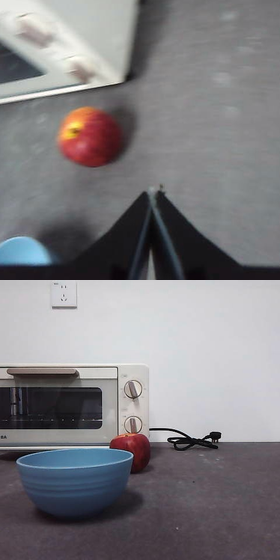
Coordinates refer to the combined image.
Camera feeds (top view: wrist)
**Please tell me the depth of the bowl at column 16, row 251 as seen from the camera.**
Around 416mm

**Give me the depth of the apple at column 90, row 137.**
Around 393mm

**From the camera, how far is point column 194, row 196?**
Around 370mm

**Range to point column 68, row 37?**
Around 372mm

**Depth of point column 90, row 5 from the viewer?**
Around 378mm

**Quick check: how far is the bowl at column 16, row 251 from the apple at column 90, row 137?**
Around 166mm

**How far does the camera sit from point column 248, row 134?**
Around 365mm

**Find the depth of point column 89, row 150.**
Around 396mm

